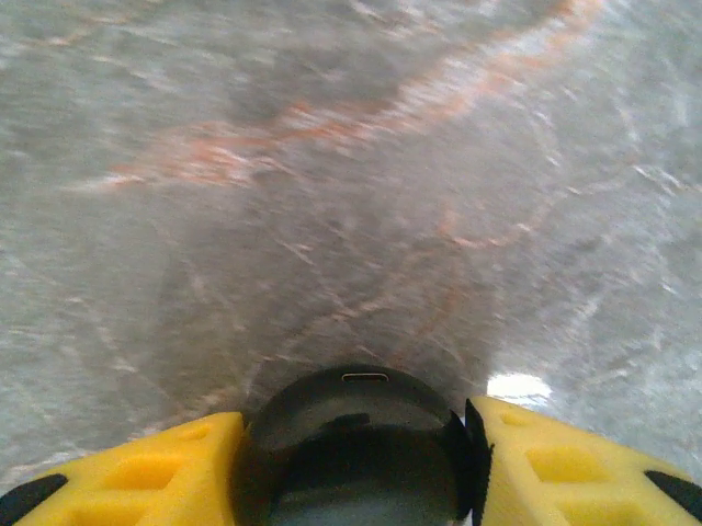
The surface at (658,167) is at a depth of 8.3 cm.
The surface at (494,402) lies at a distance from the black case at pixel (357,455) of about 3.1 cm.
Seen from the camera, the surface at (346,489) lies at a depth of 7.3 cm.
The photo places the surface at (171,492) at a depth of 6.1 cm.
